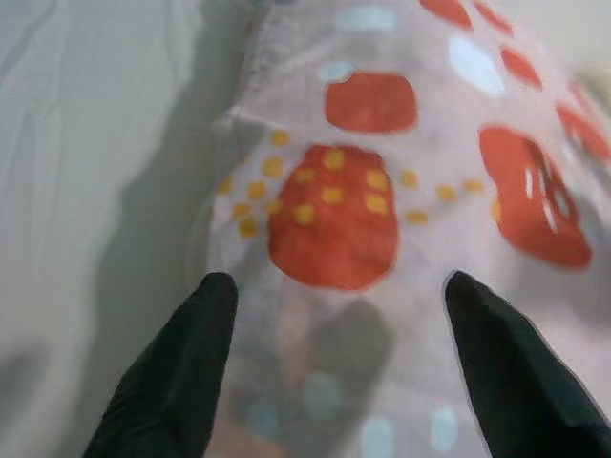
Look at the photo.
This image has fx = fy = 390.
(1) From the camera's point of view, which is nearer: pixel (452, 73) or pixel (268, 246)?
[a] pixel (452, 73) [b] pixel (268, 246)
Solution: b
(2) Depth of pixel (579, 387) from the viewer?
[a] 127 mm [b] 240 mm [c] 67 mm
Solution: c
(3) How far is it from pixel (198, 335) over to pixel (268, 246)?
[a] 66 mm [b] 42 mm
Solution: a
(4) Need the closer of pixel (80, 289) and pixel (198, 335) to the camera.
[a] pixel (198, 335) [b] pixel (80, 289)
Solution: a
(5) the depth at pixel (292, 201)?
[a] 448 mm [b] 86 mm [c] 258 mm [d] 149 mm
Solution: d
